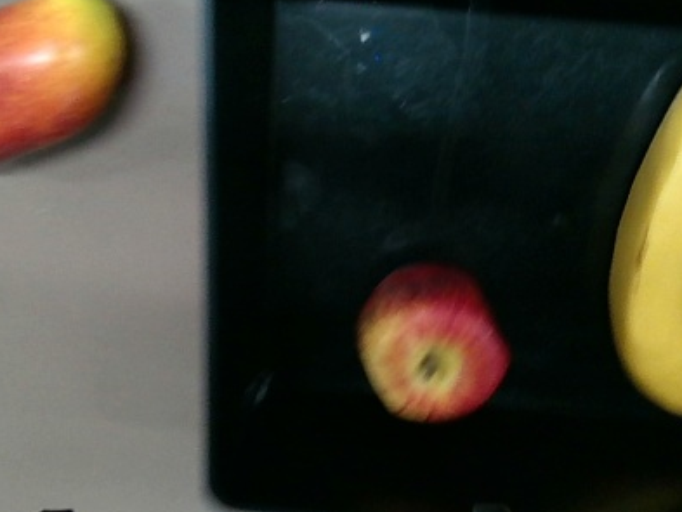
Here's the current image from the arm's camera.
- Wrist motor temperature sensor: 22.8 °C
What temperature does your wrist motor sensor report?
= 22.8 °C
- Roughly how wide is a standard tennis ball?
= about 6.7 cm
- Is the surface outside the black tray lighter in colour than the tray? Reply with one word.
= yes
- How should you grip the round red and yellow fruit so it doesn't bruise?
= gently, around its sides
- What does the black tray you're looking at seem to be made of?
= It seems to be made of plastic.
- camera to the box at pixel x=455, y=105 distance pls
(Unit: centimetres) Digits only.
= 33.3
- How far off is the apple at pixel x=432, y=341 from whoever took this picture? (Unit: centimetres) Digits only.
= 30.7
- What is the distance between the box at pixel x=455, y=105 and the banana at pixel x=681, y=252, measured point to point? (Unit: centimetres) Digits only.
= 12.7
